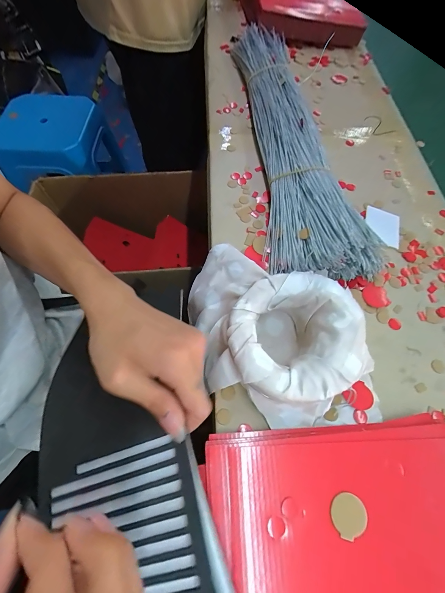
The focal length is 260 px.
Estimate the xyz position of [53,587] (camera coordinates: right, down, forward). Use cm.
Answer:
(-6.4, 11.1, 10.0)

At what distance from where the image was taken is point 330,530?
0.203m

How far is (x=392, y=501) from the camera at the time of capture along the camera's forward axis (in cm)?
21.2

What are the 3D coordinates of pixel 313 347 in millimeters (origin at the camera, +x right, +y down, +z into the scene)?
(79, 45, 230)

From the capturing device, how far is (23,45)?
1.802 m

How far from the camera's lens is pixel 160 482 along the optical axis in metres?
0.181

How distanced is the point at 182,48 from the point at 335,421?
0.771 meters

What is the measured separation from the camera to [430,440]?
0.229m

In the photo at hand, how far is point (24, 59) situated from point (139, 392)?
2.452 metres

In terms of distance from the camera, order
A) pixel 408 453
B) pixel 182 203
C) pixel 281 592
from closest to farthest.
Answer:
1. pixel 281 592
2. pixel 408 453
3. pixel 182 203

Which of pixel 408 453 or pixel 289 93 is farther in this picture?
pixel 289 93

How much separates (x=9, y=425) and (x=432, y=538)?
0.420 metres

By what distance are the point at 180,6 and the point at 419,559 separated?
36.32 inches

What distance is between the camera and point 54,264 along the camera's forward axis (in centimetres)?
25.2

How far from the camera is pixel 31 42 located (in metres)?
1.828

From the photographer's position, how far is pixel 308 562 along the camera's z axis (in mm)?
196

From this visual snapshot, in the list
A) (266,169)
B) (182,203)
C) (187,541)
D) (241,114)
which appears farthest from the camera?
(182,203)

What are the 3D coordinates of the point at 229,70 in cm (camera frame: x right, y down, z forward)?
(1.4, -43.9, 51.2)

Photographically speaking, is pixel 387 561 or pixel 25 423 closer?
pixel 387 561

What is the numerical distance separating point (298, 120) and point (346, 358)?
0.345 meters

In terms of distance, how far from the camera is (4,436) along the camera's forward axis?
0.988ft

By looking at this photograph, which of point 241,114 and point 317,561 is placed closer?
point 317,561

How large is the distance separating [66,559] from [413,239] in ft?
1.403
